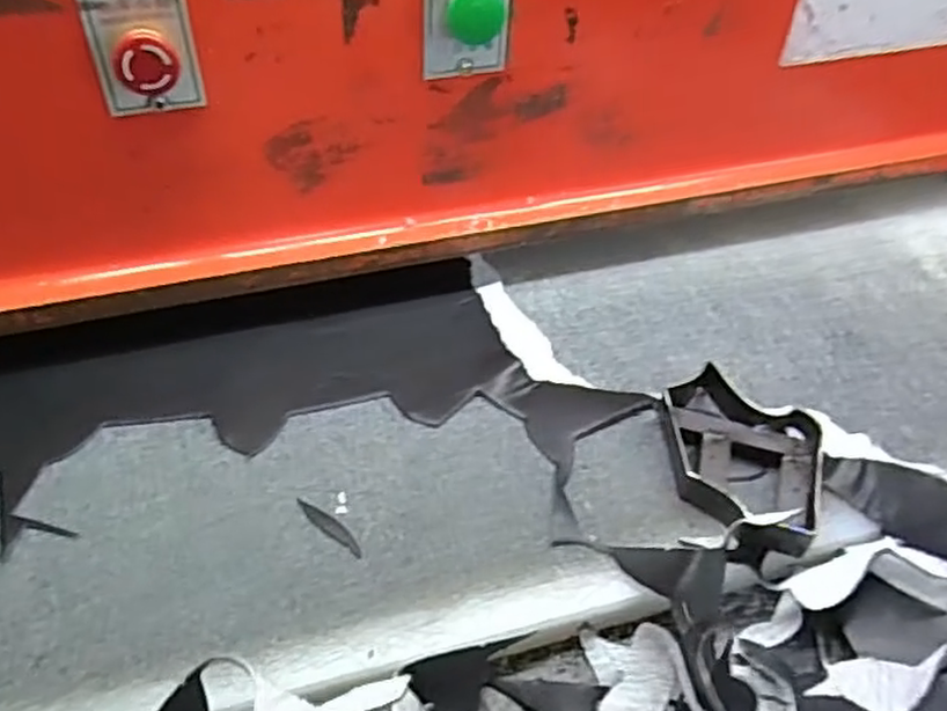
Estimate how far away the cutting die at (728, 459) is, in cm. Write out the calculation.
Endpoints: (669, 387), (804, 554)
True span ≈ 15.2 cm
Span in the image = √((804 − 669)² + (554 − 387)²) = 215 px
Focal length ≈ 800 px
Distance = focal length × true span ÷ span in the image = 800 × 15.2 ÷ 215 = 56.6 cm
